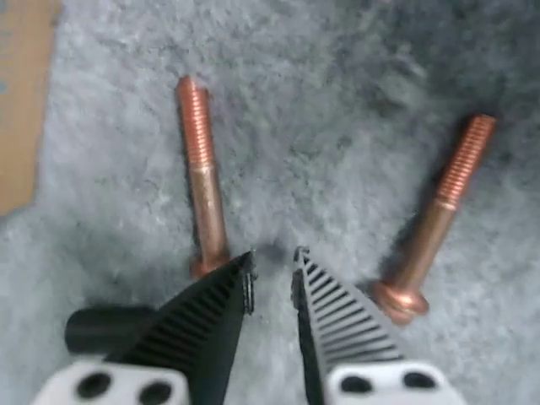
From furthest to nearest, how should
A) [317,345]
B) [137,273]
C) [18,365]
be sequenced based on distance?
1. [18,365]
2. [137,273]
3. [317,345]

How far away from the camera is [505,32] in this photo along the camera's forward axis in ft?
0.36

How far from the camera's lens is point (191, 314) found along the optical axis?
0.325ft

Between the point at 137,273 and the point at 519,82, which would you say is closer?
the point at 519,82

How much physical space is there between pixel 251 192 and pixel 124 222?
51 mm

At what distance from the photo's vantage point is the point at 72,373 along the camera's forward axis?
0.238ft

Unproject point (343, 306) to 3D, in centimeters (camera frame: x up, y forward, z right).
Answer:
(-2.7, 9.9, 1.9)

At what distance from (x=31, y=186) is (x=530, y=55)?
16.8 centimetres

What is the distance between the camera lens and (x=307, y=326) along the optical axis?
97mm

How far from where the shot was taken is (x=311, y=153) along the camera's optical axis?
0.13m

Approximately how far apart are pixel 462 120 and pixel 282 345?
10.9 cm

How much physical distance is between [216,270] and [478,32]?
4.11 inches

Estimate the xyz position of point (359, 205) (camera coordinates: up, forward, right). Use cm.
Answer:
(-0.1, 13.3, 3.1)

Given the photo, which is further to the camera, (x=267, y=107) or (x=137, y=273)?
(x=137, y=273)

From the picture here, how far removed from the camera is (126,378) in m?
0.07

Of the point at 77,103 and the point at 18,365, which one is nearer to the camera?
the point at 77,103

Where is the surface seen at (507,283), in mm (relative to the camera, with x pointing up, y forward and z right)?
(-29, 138, 85)

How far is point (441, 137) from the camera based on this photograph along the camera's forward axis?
0.12 meters

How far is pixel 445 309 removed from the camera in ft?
0.48

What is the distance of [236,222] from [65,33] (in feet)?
0.27

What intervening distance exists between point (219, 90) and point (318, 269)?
0.212 feet

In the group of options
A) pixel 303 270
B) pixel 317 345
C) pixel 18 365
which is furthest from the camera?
pixel 18 365

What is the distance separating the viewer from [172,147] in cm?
13.2
